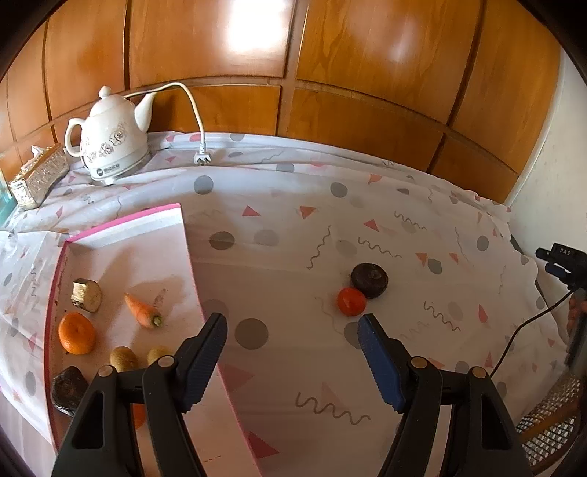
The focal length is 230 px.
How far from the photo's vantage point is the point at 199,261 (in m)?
0.230

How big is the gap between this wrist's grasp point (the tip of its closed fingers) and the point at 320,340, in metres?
0.082

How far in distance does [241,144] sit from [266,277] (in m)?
0.315

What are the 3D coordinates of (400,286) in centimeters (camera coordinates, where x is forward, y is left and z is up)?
(25.5, -13.4, -3.8)

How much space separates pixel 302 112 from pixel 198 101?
0.721ft

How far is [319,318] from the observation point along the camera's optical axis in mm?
211

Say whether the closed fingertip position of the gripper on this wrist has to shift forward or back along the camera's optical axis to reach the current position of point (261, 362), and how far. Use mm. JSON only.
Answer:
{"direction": "forward", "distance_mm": 43}

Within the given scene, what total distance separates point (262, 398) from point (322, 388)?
50 mm

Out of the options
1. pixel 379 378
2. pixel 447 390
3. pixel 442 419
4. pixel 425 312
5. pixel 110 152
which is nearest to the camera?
pixel 447 390

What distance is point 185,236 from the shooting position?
0.706 ft

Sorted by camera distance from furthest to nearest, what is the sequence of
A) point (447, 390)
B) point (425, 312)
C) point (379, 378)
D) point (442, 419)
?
point (425, 312), point (442, 419), point (379, 378), point (447, 390)

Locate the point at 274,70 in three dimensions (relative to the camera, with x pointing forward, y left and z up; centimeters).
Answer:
(32.1, 3.2, 35.2)

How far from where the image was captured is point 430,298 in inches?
9.79

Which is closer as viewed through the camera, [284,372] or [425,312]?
[284,372]

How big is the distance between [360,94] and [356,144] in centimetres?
11.8

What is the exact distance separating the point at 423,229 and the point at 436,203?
0.303 ft

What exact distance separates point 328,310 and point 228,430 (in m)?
0.146

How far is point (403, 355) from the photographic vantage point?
75 mm

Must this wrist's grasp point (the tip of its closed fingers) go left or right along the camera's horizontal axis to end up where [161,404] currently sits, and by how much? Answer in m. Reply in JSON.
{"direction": "left", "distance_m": 0.039}

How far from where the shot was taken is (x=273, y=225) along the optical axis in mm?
288

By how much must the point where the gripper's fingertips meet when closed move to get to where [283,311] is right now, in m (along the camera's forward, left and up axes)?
(0.080, 0.007, -0.018)

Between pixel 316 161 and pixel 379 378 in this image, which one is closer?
pixel 379 378

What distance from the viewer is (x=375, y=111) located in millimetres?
375

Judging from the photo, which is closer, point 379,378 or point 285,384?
point 379,378

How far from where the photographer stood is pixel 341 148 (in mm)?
439

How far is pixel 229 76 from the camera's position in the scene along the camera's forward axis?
0.329 m

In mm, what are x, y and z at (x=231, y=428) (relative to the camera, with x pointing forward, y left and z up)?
(129, 46, -131)
